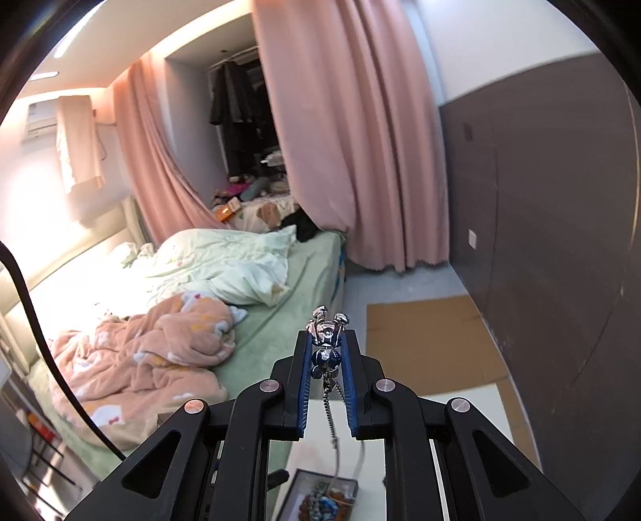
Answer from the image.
Question: What's the distance between the surface at (314, 226) and the surface at (401, 340)? Use m. Roughly is fine. Answer in a sentence.
Answer: It comes to 0.8 m.

Question: What's the distance between the surface at (287, 155) and the surface at (340, 281)? Use m. Roughly is fine. Answer in a sentence.
Answer: It comes to 0.8 m.

Question: What's the distance between the surface at (347, 311) and the surface at (312, 219)? Use m. Roughly is fine. Answer in a sentence.
Answer: It comes to 0.6 m.

Question: How far is the surface at (347, 311) from where the picture was taken? Use m. Roughly is fine. Answer in a sentence.
Answer: It's 1.5 m away.

Question: Are the camera and the surface at (401, 340) more than 2 m apart?
Answer: no

Question: quick q: the surface at (340, 281) farther from cam than the surface at (348, 370)?
Answer: yes

Question: please estimate depth for the surface at (314, 226)
Use m. Roughly is fine. Tell me briefly.
Answer: Around 1.5 m.

Question: What distance separates the surface at (287, 155) from the camera? Use m. Roughly is fine. Tell me briefly.
Answer: Around 1.3 m.

